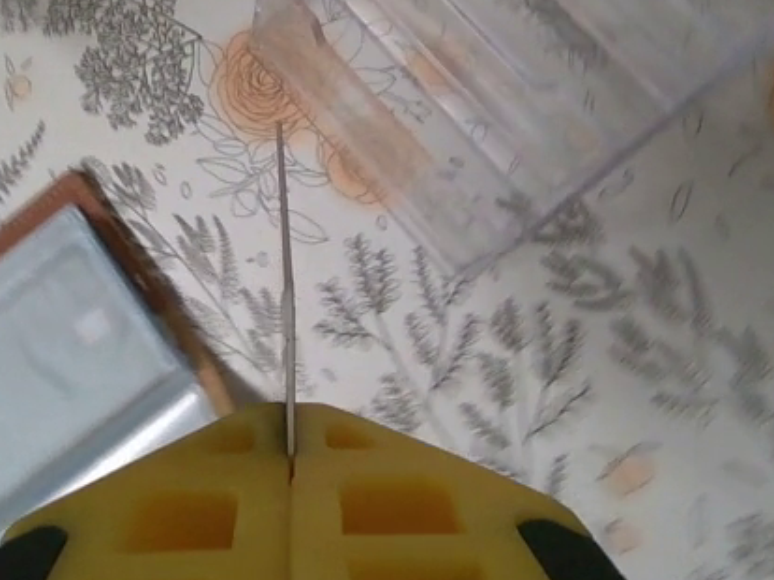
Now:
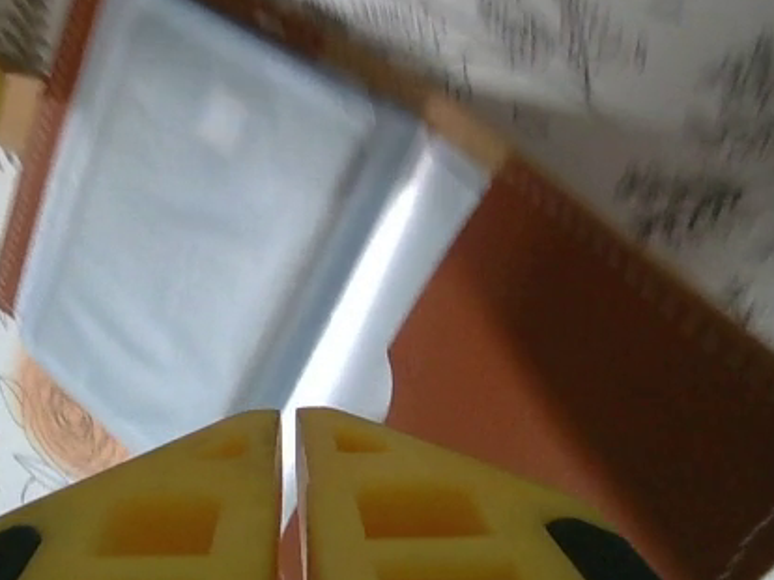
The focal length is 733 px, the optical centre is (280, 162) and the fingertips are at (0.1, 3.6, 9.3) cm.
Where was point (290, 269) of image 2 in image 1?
[89, 425]
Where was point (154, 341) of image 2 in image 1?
out of view
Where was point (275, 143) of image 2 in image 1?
[118, 353]
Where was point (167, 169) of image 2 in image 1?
[44, 336]
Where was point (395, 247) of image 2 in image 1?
[148, 439]
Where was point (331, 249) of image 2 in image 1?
[116, 424]
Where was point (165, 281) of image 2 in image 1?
[8, 398]
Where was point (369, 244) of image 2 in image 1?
[137, 429]
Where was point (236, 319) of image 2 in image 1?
[42, 439]
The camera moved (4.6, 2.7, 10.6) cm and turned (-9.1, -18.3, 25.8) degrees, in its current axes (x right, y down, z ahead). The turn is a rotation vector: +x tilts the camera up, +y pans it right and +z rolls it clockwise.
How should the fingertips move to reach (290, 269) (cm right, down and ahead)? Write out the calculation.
Match in image 1: (89, 425)
Lens distortion: small
Corrected for the turn = (89, 425) rotated by (9.1, 18.3, -25.8) degrees = (424, 303)
Parallax in x = 424 - 290 = 134 px
Pixels from centre = 424 - 280 = 144 px
Depth = (focal length * move right - pixels from centre * move ahead) / parallax = (733 * 4.6 - 144 * 10.6) / 134 = (3371.8 - 1526.4) / 134 = 1845.4 / 134 = 13.8 cm
Right of the camera = (x - centre x) * depth / focal length = (290 - 280) * 13.8 / 733 = 0.2 cm
Down from the camera = (y - centre y) * depth / focal length = (269 - 162) * 13.8 / 733 = 2.0 cm
Offset = (right, down, depth) - fingertips = (0.2, 2.0, 13.8) - (0.1, 3.6, 9.3) = (0.1, -1.6, 4.5) cm
Between the fingers? no
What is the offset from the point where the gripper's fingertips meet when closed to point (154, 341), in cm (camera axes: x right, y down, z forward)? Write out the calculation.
Match in image 1: out of view, so can't triangulate
Estimated depth: about 15.8 cm
Right of the camera = (x - centre x) * depth / focal length = (154 - 280) * 15.8 / 733 = -2.7 cm
Down from the camera = (y - centre y) * depth / focal length = (341 - 162) * 15.8 / 733 = 3.9 cm
Offset = (right, down, depth) - fingertips = (-2.7, 3.9, 15.8) - (0.1, 3.6, 9.3) = (-2.8, 0.3, 6.5) cm
Between the fingers? no
